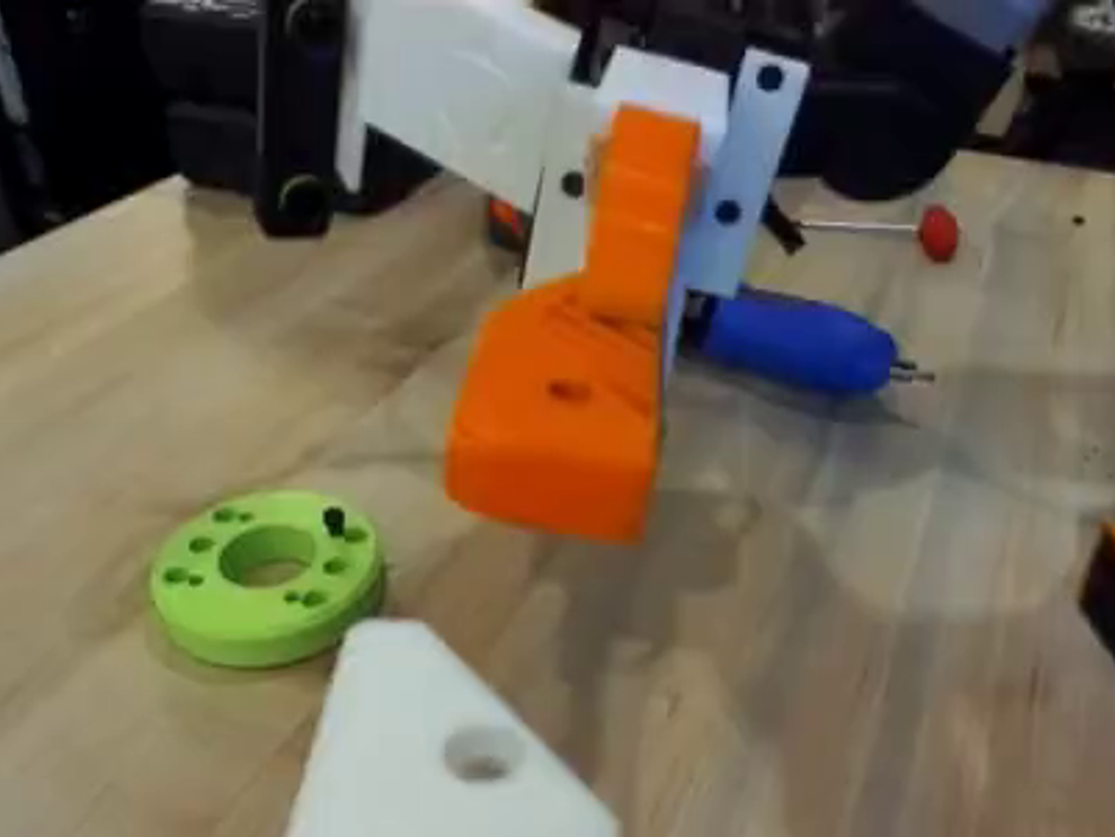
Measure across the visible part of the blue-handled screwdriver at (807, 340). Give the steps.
Real size ≈ 4.7 cm
Endpoints: (795, 388), (817, 301)
Size in pixels = √((817 - 795)² + (388 - 301)²) = 90 px
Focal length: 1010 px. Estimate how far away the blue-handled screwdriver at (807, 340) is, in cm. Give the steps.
Depth = focal length · real size / size in pixels = 1010 · 4.7 / 90 = 52.7 cm
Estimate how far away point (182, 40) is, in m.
0.69
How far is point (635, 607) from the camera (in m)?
0.42
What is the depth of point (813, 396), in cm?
55.4
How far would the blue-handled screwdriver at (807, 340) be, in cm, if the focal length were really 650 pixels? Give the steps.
Depth = focal length · real size / size in pixels = 650 · 4.7 / 90 = 33.9 cm
